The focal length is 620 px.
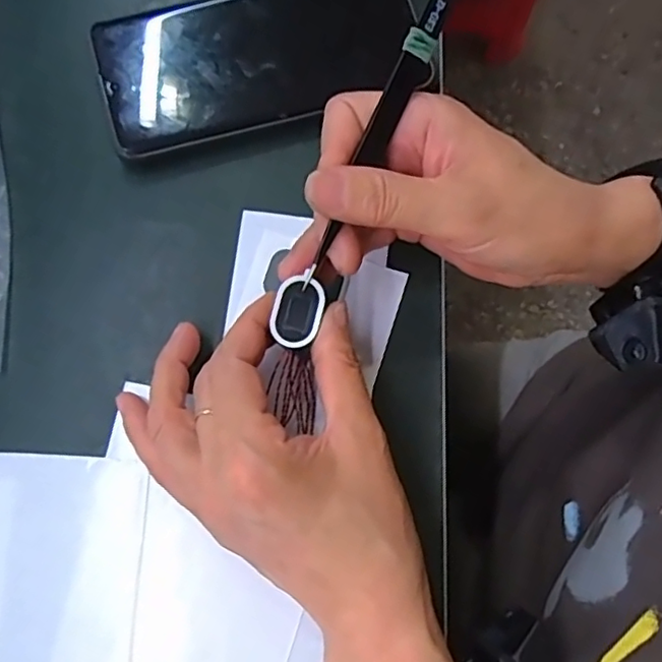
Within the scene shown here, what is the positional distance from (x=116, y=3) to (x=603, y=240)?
0.270 metres

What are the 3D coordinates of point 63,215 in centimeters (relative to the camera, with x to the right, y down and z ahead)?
(-12.8, -5.5, 29.4)

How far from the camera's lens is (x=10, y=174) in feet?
0.983

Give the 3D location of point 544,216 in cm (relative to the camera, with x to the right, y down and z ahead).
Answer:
(8.3, -4.5, 24.1)

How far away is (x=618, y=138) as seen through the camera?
1100 mm

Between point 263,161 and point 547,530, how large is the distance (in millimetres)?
255

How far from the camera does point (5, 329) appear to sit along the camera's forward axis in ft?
0.941

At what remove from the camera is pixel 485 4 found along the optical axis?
100.8 centimetres

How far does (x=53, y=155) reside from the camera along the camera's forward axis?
299 millimetres

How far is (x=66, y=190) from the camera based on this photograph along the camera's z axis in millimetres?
296

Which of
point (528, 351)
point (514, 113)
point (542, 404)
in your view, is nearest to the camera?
point (542, 404)

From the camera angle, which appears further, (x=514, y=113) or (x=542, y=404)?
(x=514, y=113)

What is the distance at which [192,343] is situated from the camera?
0.273 meters

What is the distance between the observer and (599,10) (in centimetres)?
115.3

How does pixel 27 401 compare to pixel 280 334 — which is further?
pixel 27 401

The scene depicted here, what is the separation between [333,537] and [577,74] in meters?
1.172

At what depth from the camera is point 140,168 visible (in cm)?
29.8

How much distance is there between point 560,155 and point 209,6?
0.945 metres

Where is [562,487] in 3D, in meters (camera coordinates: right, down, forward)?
(0.131, 0.088, 0.349)

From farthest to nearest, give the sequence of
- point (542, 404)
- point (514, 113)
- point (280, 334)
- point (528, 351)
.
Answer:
point (514, 113) > point (528, 351) > point (542, 404) > point (280, 334)

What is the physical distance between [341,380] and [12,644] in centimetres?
18.3

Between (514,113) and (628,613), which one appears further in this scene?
(514,113)

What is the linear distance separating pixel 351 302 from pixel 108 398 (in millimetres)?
123
